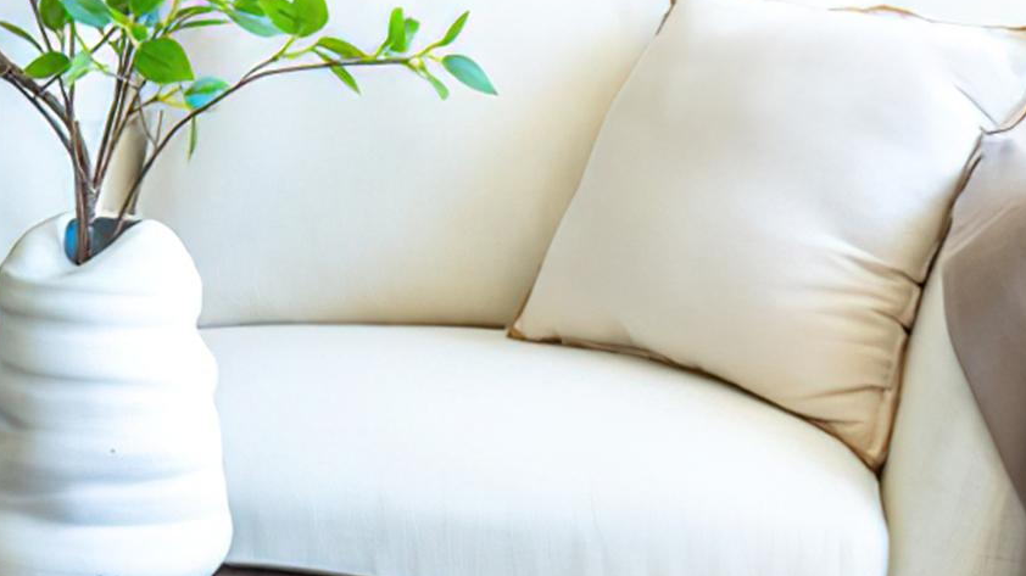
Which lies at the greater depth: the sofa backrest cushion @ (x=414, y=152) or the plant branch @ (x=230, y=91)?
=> the sofa backrest cushion
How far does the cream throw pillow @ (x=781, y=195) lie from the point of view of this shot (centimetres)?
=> roughly 197.9 centimetres
